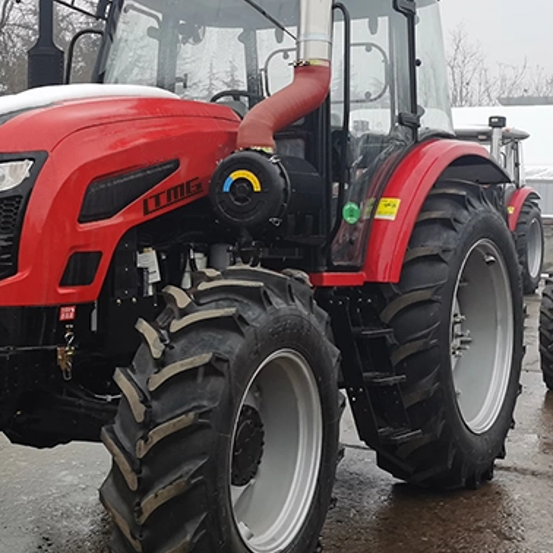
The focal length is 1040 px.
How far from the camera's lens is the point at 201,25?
4704mm

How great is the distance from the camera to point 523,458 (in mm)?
5732

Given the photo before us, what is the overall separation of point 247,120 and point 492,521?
2.08m

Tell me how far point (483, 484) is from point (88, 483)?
75.6 inches

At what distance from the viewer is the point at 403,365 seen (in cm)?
461

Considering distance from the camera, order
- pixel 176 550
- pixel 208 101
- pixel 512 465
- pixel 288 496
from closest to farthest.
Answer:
1. pixel 176 550
2. pixel 288 496
3. pixel 208 101
4. pixel 512 465

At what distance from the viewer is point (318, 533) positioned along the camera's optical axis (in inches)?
151

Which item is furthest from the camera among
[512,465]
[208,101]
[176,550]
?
[512,465]

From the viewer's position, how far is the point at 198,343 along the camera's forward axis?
336 cm

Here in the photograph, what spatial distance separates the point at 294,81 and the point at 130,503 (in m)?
1.78

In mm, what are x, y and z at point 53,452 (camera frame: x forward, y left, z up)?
(5674, 1197, -942)

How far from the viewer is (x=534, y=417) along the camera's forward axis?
6795 millimetres

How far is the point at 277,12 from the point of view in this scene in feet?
14.9

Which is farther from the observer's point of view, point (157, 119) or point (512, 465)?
point (512, 465)

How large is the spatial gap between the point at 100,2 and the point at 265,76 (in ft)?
3.11

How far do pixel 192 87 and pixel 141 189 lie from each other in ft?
3.56

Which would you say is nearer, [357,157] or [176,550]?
[176,550]

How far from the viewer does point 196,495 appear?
126 inches

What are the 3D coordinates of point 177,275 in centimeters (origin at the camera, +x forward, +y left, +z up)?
(420, 40, 0)

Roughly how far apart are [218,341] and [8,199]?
882 mm

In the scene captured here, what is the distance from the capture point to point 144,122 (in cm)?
388

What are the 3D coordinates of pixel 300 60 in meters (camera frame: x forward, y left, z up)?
(4.05, -0.09, 0.85)
